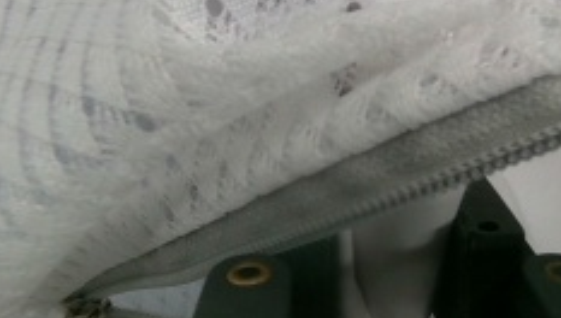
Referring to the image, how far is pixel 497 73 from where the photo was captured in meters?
0.062

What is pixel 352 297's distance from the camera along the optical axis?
89 millimetres

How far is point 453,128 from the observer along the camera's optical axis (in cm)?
6.7

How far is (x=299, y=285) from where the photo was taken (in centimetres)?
7.9

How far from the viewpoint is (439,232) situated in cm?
8.2

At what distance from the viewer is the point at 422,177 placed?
7.0 cm

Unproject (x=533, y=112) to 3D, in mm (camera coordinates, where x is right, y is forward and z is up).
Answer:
(31, 62, 6)

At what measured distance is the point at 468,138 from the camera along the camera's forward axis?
6.6 centimetres

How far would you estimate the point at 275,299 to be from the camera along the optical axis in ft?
0.224

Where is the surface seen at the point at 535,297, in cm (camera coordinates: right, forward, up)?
(3.4, 6.6, -1.8)

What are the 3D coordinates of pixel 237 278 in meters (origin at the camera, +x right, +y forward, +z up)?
(-0.006, 0.072, -0.016)

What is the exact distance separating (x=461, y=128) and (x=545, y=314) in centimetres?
2.6

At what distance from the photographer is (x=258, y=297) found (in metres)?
0.068

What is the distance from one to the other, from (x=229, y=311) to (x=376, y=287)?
31 millimetres
